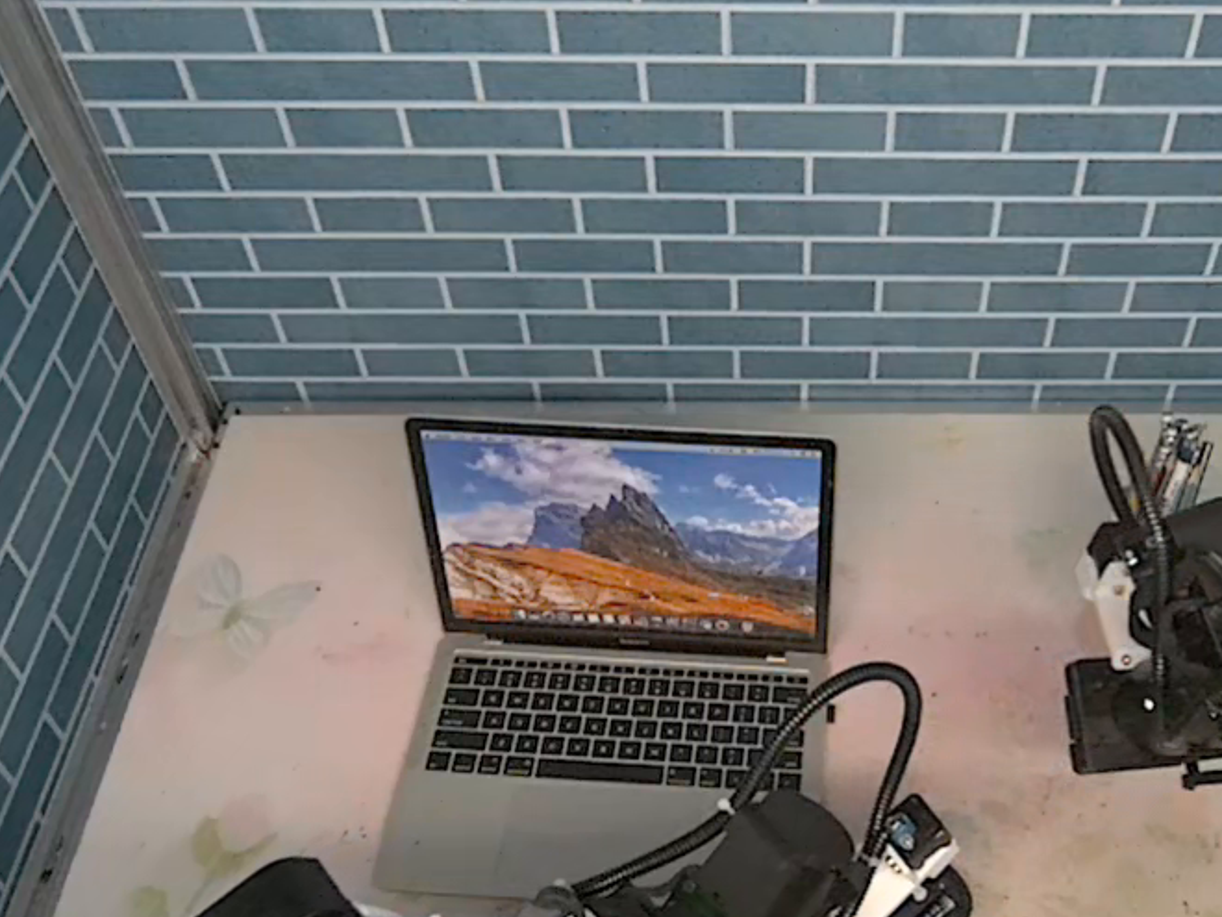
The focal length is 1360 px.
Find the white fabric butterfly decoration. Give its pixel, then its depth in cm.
(215, 578), 111.5 cm
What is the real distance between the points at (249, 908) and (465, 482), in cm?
51.3
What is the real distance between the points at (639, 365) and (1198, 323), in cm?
50.1
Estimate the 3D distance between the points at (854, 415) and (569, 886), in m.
0.627
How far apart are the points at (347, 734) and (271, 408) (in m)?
0.385
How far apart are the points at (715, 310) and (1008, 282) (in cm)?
25.3
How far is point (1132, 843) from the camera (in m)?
0.967
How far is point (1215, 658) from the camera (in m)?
0.685
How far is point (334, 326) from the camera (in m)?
1.202
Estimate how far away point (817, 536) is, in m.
0.980
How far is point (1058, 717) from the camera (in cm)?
103.3
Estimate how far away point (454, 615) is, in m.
1.053
